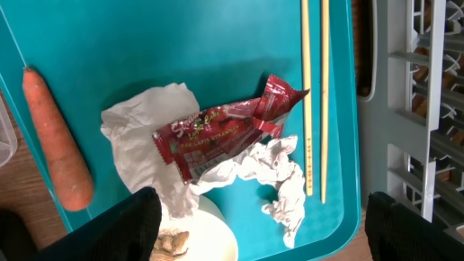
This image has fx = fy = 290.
Q1. Hit the teal tray seen at x=132, y=13 from its left side, as seen in the image: would it move toward the picture's middle?
A1. Yes.

Q2. If you had to point to where the carrot isn't, would you point left or right of centre?
A2. Right.

Q3. Would the teal tray seen at x=132, y=13 be cut away before the middle if you cropped the photo bit by bit from its right side?
A3. No.

Q4. Moving the carrot the least distance sideways to touch a side border, which border, right or left, would it touch?
A4. Left.

Q5. To centre the white tissue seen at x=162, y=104 in view, should the wrist camera pan left or right?
A5. Left.

